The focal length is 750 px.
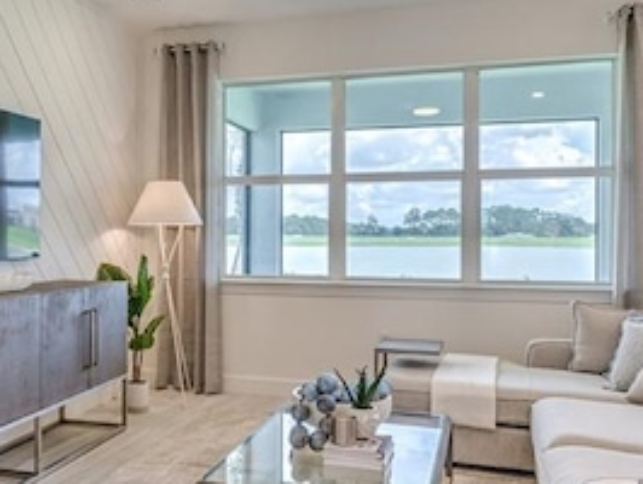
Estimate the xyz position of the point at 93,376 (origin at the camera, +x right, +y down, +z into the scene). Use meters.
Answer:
(-1.26, 0.74, 3.96)

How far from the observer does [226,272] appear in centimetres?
568

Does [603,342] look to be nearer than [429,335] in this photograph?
Yes

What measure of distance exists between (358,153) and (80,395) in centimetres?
279

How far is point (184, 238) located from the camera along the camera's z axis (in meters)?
5.56

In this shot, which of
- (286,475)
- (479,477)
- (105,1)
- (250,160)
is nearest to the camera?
(286,475)

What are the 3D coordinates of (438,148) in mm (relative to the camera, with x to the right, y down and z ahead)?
(780, -656, 5527)

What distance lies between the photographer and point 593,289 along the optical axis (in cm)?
525

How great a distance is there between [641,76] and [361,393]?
10.2 ft

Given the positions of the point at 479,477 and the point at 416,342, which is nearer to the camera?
the point at 479,477

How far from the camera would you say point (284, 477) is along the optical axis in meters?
2.59

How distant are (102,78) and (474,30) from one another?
256 centimetres

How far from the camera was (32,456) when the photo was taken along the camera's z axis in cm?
377

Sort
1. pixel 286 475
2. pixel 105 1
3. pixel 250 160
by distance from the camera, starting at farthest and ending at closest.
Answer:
pixel 250 160
pixel 105 1
pixel 286 475

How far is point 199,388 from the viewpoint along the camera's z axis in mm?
5493

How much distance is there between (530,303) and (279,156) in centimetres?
204

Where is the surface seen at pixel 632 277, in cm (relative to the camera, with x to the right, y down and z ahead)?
(184, 22, 502)

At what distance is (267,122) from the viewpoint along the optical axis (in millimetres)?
5821

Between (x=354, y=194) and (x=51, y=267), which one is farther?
(x=354, y=194)

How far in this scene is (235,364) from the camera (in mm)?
5605

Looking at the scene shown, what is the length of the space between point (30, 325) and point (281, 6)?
2.96 m

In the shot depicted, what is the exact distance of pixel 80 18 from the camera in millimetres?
4786

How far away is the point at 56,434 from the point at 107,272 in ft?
3.47
